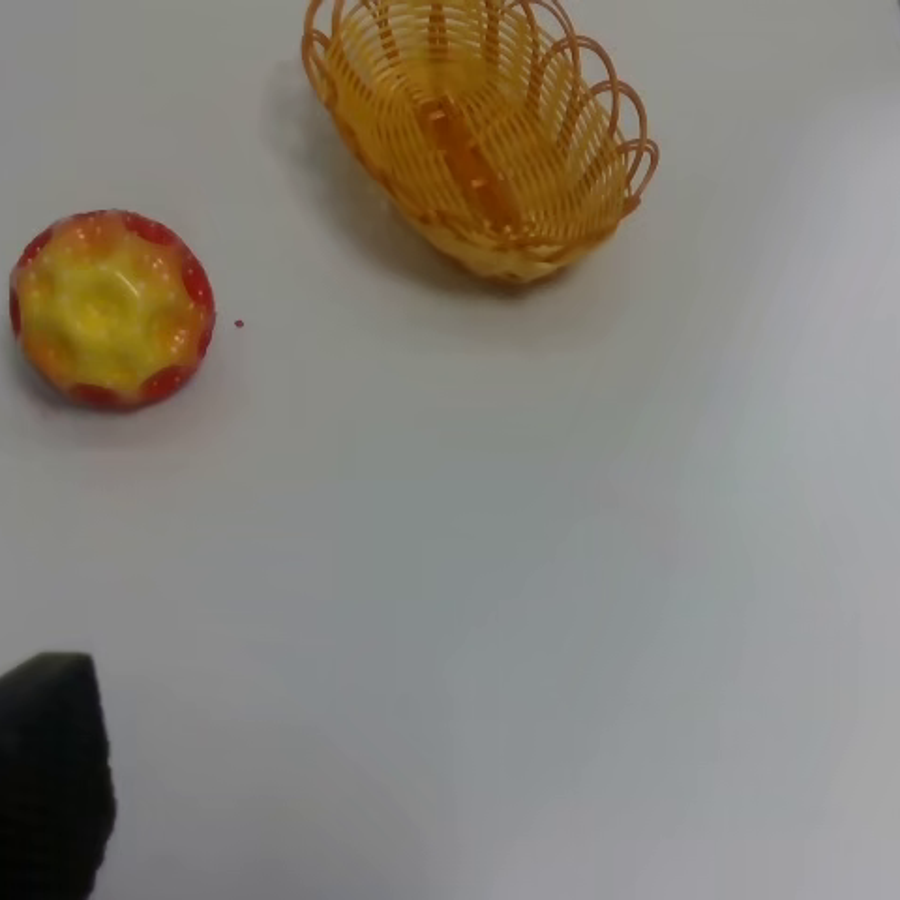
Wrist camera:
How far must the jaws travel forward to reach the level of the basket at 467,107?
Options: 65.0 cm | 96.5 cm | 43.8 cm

43.8 cm

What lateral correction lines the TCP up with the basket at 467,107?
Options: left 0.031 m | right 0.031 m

left 0.031 m

